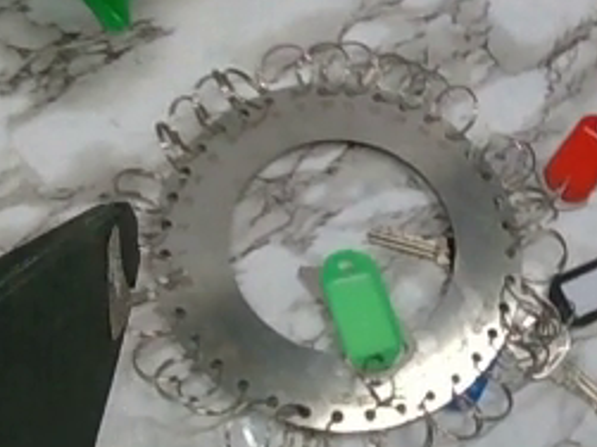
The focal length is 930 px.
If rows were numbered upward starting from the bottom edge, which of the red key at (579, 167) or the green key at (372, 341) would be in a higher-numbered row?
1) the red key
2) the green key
1
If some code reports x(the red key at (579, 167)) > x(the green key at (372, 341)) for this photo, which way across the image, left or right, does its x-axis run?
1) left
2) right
2
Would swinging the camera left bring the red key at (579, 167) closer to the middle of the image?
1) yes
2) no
2
